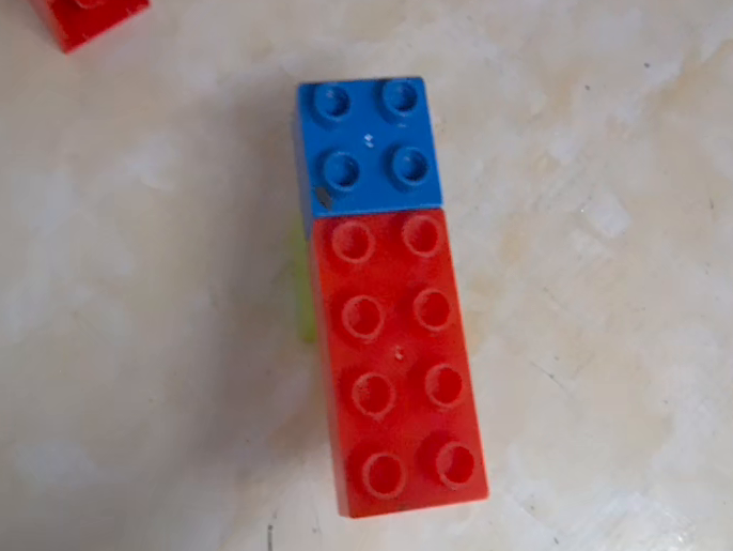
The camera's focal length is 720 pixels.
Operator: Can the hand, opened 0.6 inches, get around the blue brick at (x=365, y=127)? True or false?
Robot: False.
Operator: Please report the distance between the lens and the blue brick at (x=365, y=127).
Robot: 17.2 centimetres.
